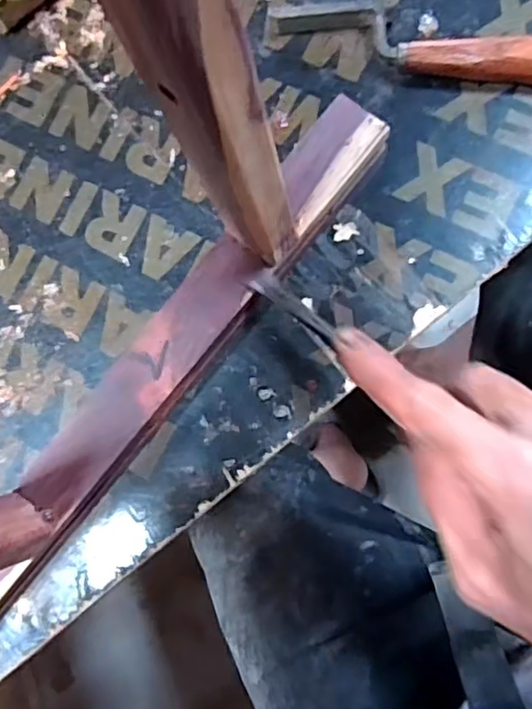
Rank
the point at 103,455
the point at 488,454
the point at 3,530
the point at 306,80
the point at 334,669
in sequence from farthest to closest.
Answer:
the point at 334,669 → the point at 306,80 → the point at 103,455 → the point at 3,530 → the point at 488,454

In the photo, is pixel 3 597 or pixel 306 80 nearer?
pixel 3 597

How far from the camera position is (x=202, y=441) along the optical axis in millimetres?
325

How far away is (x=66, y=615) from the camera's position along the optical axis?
324mm

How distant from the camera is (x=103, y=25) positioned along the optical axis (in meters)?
0.358

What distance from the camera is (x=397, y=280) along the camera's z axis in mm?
325

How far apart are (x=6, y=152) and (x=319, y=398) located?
0.219 meters

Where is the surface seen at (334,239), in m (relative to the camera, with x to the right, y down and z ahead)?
(0.035, -0.058, 0.331)

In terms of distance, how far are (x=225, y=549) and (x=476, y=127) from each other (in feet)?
1.170

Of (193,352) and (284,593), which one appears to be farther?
(284,593)

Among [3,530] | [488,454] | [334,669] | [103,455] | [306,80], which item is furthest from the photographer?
[334,669]

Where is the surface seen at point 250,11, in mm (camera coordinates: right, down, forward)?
(-9, -185, 348)

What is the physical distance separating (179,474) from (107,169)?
16.7cm

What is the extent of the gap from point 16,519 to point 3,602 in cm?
5.6

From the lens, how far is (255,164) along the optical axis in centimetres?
20.0

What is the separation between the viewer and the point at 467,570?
0.793 ft

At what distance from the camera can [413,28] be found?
1.104ft

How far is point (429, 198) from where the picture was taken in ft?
1.076

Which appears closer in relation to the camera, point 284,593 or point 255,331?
point 255,331

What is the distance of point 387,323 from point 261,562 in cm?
25.8

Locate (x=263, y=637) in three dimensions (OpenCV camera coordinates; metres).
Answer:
(-0.002, 0.210, 0.478)

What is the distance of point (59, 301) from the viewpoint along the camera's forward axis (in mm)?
341

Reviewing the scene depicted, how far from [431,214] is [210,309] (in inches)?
4.82
